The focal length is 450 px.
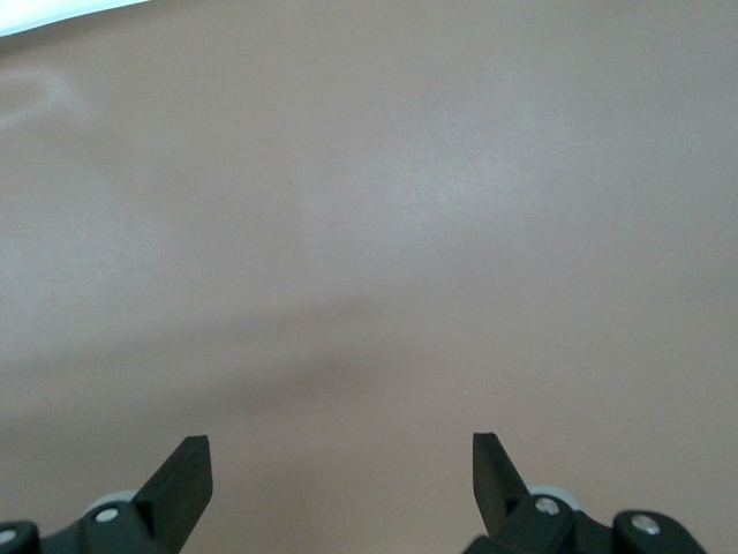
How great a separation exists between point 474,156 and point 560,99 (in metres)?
0.138

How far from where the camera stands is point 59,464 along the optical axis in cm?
68.6

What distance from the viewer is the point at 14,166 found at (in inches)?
25.26

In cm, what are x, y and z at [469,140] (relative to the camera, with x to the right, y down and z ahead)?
(13.5, -19.1, 61.5)

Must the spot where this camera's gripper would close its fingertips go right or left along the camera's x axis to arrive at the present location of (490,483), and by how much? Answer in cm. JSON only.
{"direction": "right", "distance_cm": 4.4}

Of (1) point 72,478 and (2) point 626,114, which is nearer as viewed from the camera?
(2) point 626,114

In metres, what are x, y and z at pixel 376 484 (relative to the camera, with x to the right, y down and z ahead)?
(0.007, 0.311, 0.673)

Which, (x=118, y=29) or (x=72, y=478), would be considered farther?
(x=72, y=478)

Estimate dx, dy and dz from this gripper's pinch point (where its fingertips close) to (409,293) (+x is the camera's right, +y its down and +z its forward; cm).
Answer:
(6.5, -3.8, 47.6)

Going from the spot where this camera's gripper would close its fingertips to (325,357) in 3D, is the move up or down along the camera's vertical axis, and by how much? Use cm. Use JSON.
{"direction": "down", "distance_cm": 5.5}

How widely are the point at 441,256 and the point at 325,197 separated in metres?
0.183

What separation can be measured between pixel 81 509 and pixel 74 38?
70.4 centimetres

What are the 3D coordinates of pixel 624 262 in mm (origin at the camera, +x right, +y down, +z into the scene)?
(355, -23, 624)

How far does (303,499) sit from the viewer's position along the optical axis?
0.679 m

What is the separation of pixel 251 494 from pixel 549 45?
30.59 inches

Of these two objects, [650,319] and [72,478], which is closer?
[650,319]

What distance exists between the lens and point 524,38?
1.958 feet

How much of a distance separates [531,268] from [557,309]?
0.071m

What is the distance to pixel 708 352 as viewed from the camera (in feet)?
2.076

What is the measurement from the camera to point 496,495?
11.9 cm

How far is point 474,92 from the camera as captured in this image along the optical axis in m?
0.607

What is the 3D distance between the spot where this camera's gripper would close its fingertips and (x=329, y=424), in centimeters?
52.8

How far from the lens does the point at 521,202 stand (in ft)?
2.036

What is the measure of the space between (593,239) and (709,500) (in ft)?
1.404

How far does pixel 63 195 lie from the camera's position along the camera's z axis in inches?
25.34
